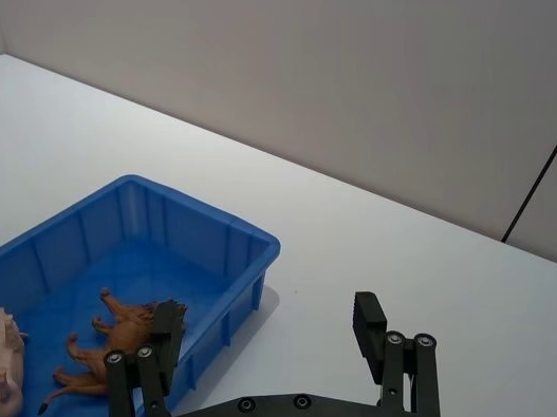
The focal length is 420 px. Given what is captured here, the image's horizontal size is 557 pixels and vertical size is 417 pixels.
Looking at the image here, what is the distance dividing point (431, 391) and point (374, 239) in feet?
1.193

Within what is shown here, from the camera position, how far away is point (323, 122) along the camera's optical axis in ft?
1.857

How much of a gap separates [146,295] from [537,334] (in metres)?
0.370

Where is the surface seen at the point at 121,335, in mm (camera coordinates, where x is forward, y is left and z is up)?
(320, 123, -100)

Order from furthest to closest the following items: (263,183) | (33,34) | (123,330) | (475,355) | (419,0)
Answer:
(33,34) → (263,183) → (419,0) → (475,355) → (123,330)

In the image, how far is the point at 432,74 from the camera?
47.1 cm

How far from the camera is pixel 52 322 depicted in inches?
13.52

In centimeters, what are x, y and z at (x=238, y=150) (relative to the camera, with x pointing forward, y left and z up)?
(61.8, 6.0, 8.7)

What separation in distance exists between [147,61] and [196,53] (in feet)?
0.344

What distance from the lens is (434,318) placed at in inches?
16.07

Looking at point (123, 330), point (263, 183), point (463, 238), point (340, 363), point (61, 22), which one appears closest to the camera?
point (123, 330)

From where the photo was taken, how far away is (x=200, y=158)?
0.591 metres

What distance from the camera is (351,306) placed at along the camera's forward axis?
0.407 m

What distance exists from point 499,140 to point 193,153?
0.389 metres

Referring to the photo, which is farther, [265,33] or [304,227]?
[265,33]

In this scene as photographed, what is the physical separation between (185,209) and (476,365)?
29.4 cm

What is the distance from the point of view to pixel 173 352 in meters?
0.154

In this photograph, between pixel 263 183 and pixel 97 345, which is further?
pixel 263 183

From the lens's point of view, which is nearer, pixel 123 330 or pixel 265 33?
pixel 123 330

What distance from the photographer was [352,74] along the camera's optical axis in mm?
515

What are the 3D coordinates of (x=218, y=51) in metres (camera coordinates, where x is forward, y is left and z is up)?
(0.591, 0.087, 0.227)

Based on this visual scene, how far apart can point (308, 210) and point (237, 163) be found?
134mm

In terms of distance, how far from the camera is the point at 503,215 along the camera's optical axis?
510 millimetres
